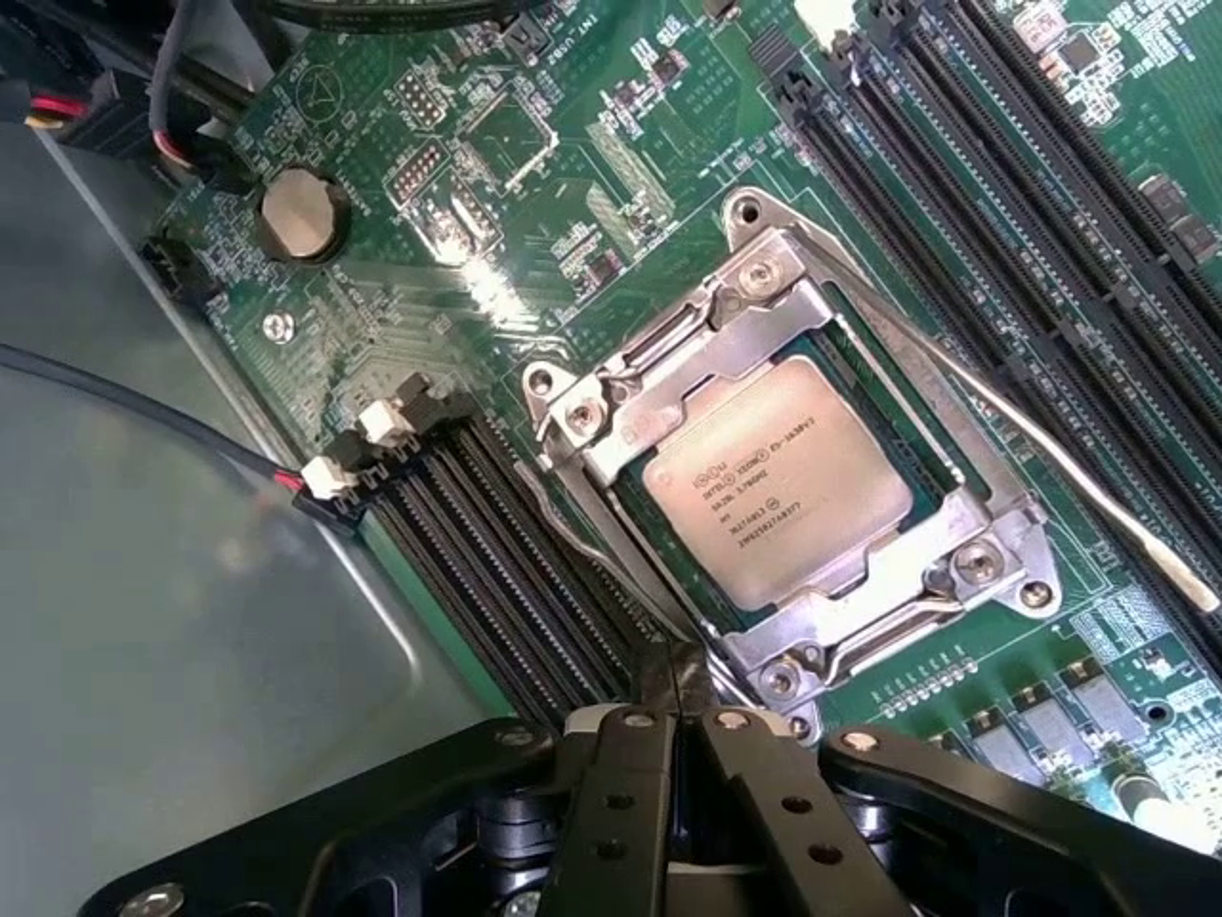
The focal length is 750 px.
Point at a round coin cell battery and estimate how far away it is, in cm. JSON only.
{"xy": [298, 213], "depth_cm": 17.3}
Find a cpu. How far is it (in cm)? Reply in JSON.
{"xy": [774, 488], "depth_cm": 15.0}
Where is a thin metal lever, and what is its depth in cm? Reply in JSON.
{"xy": [1066, 465], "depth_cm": 13.7}
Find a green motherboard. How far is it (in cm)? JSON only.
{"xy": [480, 251], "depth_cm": 16.7}
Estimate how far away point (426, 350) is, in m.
0.175
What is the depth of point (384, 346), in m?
0.178
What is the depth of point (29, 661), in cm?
11.3
